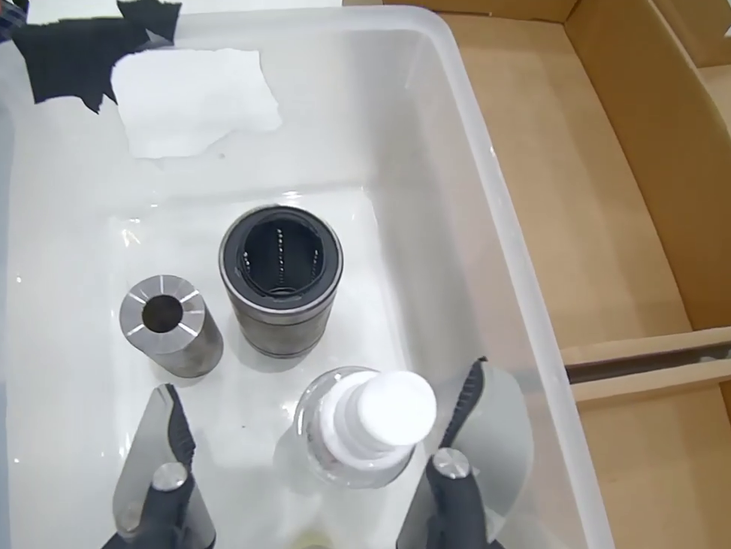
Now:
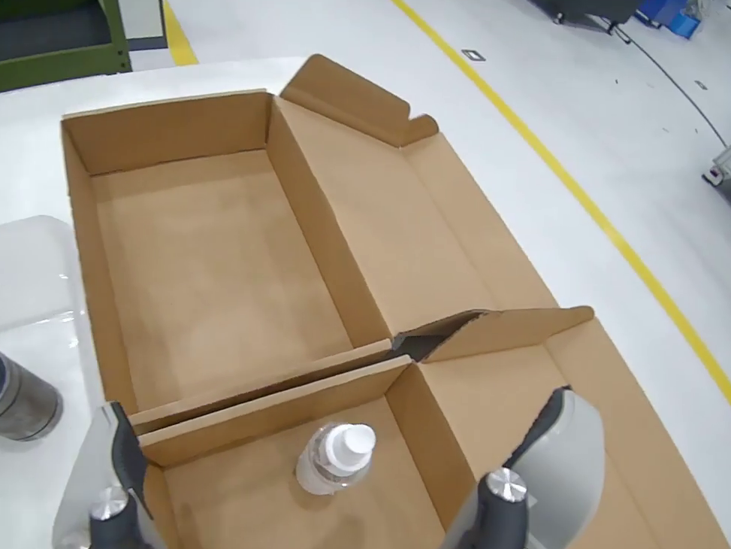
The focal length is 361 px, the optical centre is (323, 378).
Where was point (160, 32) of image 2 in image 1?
out of view
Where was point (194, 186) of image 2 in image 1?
[482, 52]
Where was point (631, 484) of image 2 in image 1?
out of view
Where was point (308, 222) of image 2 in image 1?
[644, 129]
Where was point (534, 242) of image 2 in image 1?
hidden
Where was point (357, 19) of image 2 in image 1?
out of view
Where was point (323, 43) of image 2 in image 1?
out of view
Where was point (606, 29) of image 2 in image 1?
out of view
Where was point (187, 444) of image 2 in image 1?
hidden
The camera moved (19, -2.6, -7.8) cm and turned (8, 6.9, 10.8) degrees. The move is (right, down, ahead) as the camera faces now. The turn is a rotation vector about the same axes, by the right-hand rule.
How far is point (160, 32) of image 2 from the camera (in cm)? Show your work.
In image 1: out of view, so can't triangulate
Depth: about 147.9 cm
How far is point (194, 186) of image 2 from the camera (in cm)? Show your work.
In image 1: (482, 52)
Lens distortion: too large to triangulate
Depth: about 39.8 cm
